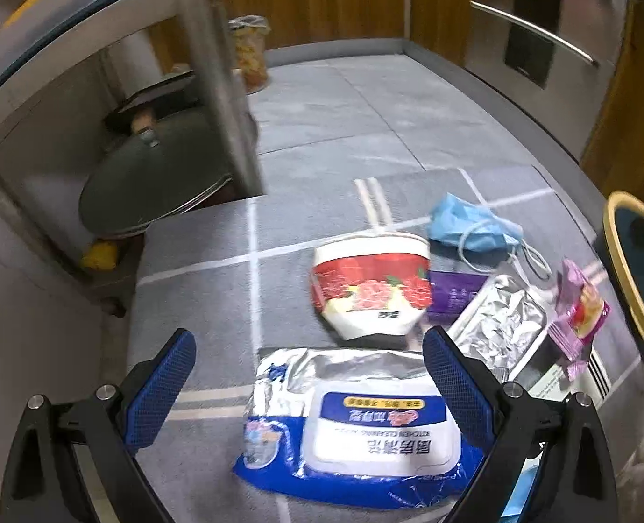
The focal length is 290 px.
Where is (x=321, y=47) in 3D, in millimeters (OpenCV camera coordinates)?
(10, -1004, 1079)

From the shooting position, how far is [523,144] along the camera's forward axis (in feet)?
2.340

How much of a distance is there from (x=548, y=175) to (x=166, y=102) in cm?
101.7

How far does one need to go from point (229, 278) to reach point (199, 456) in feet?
0.498

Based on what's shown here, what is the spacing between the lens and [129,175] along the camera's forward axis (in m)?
0.349

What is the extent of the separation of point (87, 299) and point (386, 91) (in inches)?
42.89

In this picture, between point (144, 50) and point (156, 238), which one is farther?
point (144, 50)

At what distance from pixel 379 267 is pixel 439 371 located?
11.5 cm

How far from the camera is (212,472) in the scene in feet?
0.499

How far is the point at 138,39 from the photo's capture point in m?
0.703

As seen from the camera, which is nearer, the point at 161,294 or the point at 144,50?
the point at 161,294

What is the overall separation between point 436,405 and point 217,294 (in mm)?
190

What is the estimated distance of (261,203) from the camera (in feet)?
0.941

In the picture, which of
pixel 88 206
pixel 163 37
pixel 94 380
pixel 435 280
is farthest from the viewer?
pixel 163 37

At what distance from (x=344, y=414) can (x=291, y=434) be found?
34mm

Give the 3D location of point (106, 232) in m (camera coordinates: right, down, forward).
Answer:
(-0.273, -0.035, 0.289)

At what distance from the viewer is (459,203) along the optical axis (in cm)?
24.0

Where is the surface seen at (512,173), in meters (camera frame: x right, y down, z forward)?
(0.247, -0.111, 0.299)

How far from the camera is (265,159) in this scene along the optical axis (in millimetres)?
701

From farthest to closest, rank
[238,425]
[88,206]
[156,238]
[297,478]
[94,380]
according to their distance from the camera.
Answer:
[94,380] > [88,206] > [156,238] > [238,425] > [297,478]

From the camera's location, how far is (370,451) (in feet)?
0.449

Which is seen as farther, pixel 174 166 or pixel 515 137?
pixel 515 137

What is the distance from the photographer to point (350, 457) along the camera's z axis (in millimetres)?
135
